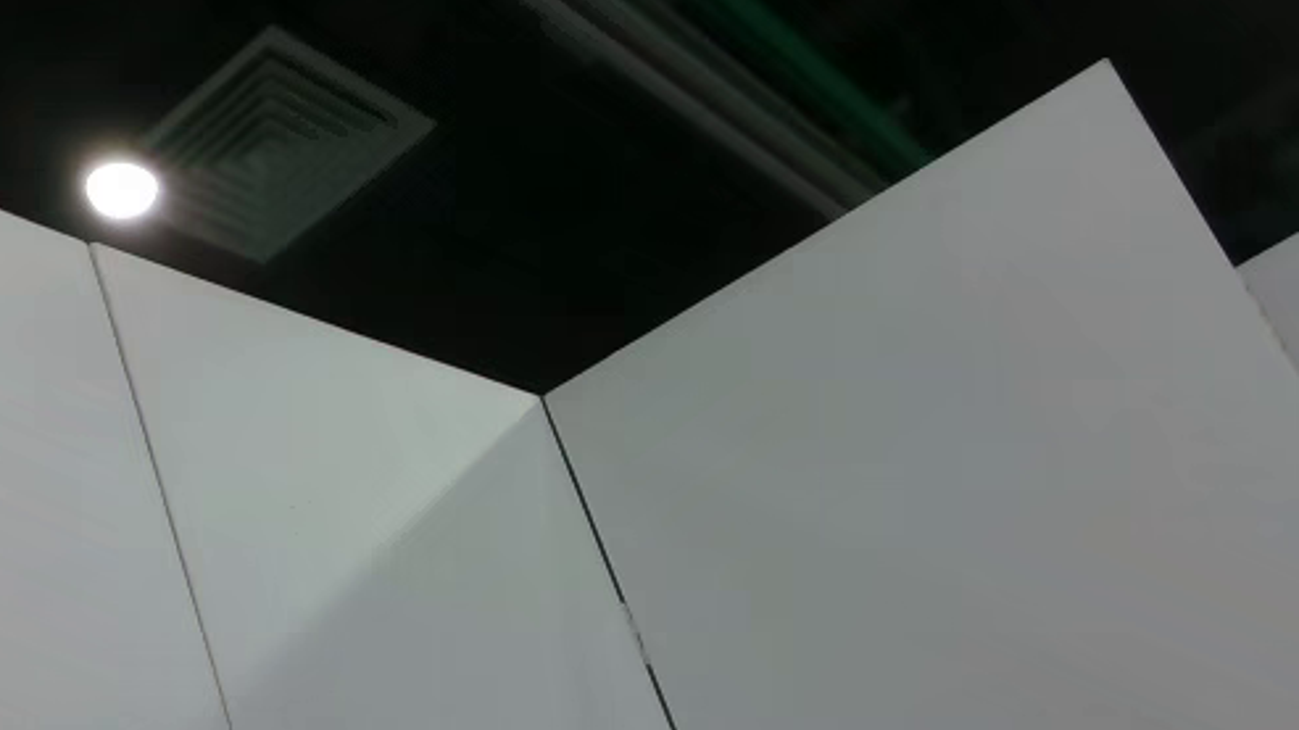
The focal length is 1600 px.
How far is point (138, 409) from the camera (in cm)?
71.4
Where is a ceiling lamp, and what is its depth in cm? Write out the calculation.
Position in the image: (119, 188)
Endpoints: (85, 191), (159, 191)
Size in the image = 159 - 85 = 74 px
True size ≈ 13.6 cm
Depth = focal length * true size / size in the image = 1600 * 13.6 / 74 = 294.1 cm
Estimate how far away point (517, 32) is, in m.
3.29
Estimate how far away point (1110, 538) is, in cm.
84.0
